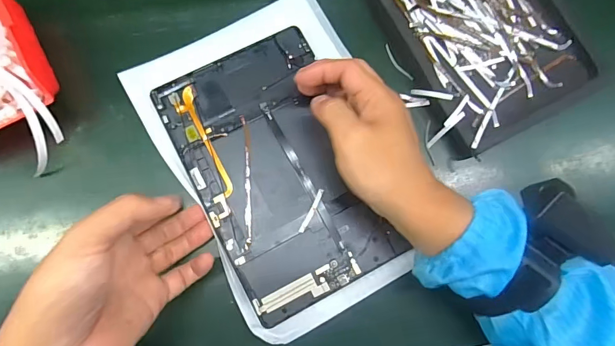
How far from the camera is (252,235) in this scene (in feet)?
1.131

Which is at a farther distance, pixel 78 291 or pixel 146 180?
pixel 146 180

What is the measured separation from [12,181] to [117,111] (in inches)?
4.38

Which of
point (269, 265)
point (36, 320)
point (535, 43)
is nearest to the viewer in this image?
point (36, 320)

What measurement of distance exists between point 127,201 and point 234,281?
12.8cm

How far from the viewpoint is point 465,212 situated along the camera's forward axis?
0.942 ft

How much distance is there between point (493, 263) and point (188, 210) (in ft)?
0.787

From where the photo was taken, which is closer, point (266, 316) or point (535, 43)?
point (266, 316)

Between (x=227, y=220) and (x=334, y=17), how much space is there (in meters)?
0.223

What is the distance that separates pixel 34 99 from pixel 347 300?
31.2cm

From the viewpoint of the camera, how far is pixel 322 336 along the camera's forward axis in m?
0.338

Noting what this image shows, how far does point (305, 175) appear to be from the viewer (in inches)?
14.06

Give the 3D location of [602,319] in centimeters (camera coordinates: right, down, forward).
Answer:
(19.5, 9.7, 26.7)

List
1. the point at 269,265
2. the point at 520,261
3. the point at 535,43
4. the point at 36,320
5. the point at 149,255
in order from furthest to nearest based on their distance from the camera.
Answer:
the point at 535,43 > the point at 269,265 > the point at 149,255 > the point at 520,261 > the point at 36,320

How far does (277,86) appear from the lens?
0.371 metres

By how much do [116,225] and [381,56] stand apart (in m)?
0.282

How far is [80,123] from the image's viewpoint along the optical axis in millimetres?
364

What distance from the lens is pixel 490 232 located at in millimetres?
279

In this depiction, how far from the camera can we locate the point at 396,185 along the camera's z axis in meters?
0.279

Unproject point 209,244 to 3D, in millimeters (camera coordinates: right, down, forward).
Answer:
(-85, 62, 339)

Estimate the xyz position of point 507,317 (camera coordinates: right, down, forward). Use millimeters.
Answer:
(146, 106, 293)

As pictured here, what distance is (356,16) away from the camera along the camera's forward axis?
396mm

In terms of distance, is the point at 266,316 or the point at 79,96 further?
the point at 79,96
